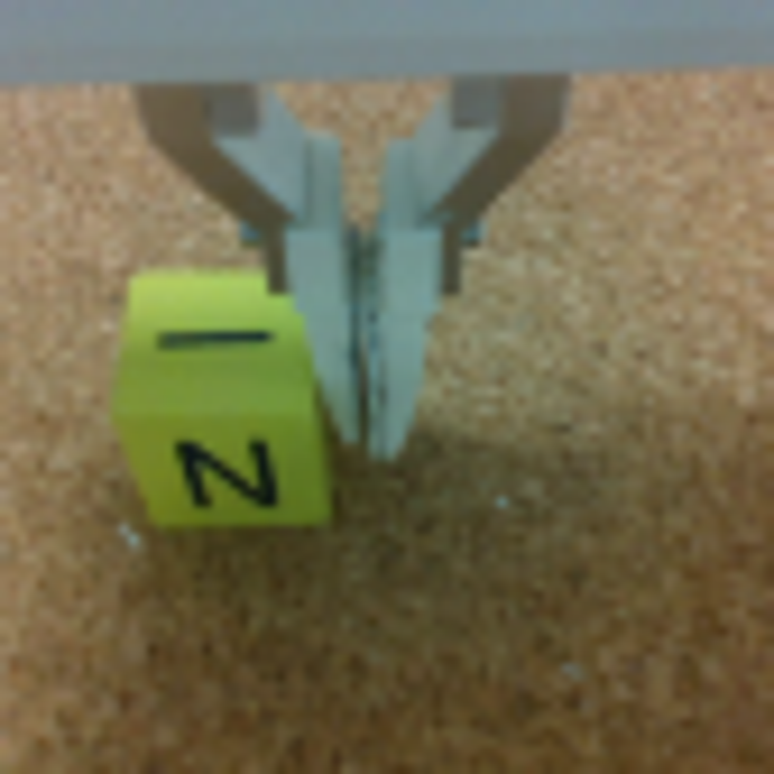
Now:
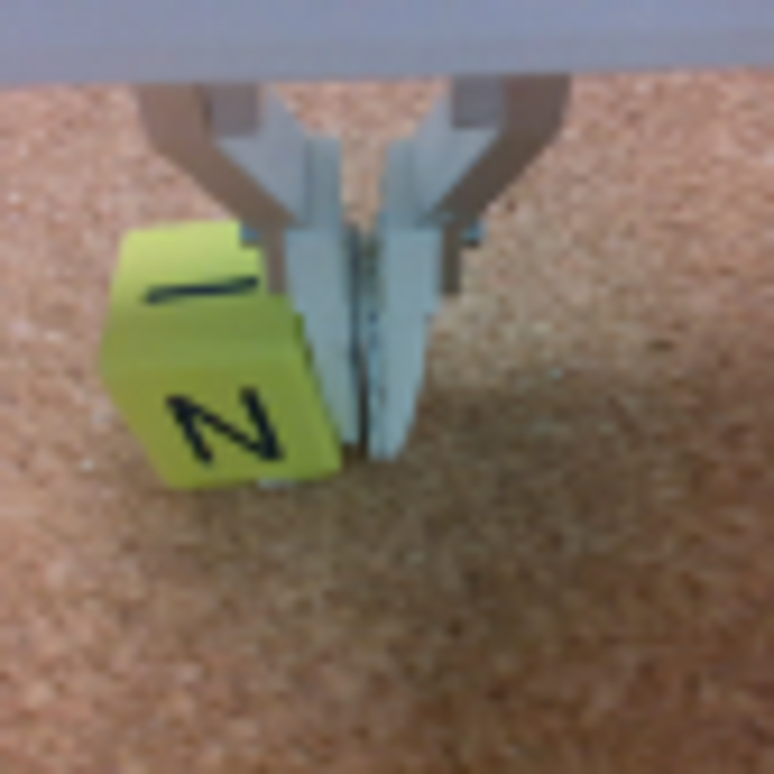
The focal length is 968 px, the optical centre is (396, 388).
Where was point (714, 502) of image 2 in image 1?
[394, 585]
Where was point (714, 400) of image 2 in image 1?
[415, 488]
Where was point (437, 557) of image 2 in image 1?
[126, 626]
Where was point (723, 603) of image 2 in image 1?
[381, 683]
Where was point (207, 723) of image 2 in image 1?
out of view
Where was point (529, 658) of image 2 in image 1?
[191, 730]
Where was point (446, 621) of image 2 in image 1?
[120, 691]
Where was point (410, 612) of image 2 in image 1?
[86, 680]
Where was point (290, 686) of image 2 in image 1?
out of view
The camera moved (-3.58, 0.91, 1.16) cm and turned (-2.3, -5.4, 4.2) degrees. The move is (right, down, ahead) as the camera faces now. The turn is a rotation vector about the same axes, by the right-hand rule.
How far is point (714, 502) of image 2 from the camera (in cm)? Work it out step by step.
Match in image 1: (394, 585)
Lens distortion: small
Corrected for the turn = (394, 585) rotated by (2.3, 5.4, -4.2) degrees = (498, 542)
Parallax in x = 498 - 714 = -216 px
Pixels from centre = 498 - 396 = 102 px
Depth = (focal length · move right - pixels from centre · move ahead) / parallax = (968 · (-3.58) - 102 · 1.16) / (-216) = (-3465.44 - 118.32) / (-216) = -3583.76 / (-216) = 16.6 cm
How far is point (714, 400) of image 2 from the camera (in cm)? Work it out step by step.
Match in image 1: (415, 488)
Lens distortion: small
Corrected for the turn = (415, 488) rotated by (2.3, 5.4, -4.2) degrees = (512, 444)
Parallax in x = 512 - 714 = -202 px
Pixels from centre = 512 - 396 = 116 px
Depth = (focal length · move right - pixels from centre · move ahead) / parallax = (968 · (-3.58) - 116 · 1.16) / (-202) = (-3465.44 - 134.56) / (-202) = -3600 / (-202) = 17.8 cm
